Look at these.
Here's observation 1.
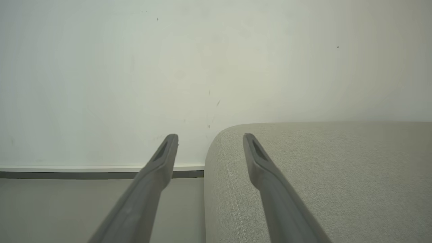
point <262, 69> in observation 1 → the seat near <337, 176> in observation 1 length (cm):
38
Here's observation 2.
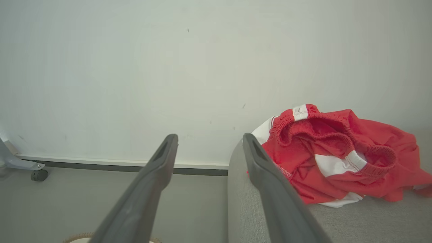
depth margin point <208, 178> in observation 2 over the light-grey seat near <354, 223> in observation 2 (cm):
53
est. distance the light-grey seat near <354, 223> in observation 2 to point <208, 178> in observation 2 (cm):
58
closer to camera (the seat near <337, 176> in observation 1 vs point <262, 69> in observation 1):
seat near <337, 176> in observation 1
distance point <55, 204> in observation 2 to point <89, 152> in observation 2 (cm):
24
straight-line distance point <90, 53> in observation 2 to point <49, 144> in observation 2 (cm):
53
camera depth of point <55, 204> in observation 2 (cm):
64
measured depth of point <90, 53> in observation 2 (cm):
53
